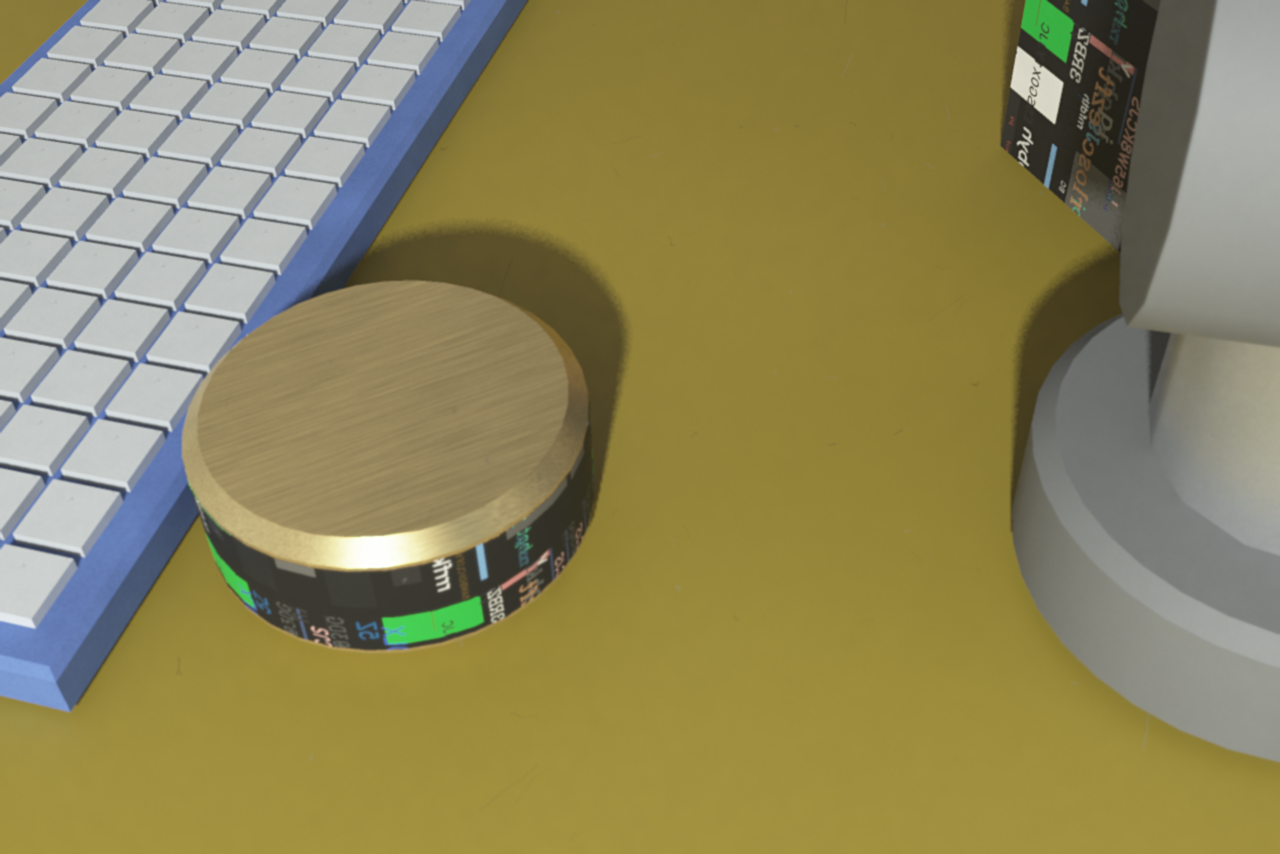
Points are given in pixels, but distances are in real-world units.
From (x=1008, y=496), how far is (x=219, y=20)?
0.922 feet

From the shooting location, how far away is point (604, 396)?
36.4 cm

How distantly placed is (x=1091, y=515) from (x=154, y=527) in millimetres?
192

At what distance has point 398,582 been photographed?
291 mm

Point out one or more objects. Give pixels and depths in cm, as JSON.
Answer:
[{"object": "can", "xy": [392, 465], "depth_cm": 30.0}]

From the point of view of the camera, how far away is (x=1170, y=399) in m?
0.287

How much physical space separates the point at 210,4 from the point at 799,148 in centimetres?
18.9

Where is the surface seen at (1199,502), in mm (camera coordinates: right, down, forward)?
(106, 14, 286)

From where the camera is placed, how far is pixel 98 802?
288 millimetres

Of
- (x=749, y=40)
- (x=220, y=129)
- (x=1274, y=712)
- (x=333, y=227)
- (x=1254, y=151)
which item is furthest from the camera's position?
(x=749, y=40)

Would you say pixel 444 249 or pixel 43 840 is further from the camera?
pixel 444 249

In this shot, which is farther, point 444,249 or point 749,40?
point 749,40

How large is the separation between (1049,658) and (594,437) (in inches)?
4.50

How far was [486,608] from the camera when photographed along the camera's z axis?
0.305 m

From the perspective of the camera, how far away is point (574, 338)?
1.243 ft

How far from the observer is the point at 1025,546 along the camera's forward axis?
31.3 centimetres

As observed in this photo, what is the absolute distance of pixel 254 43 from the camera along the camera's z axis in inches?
17.73

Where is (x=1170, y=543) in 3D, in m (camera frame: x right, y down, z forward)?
(0.099, 0.022, 0.282)
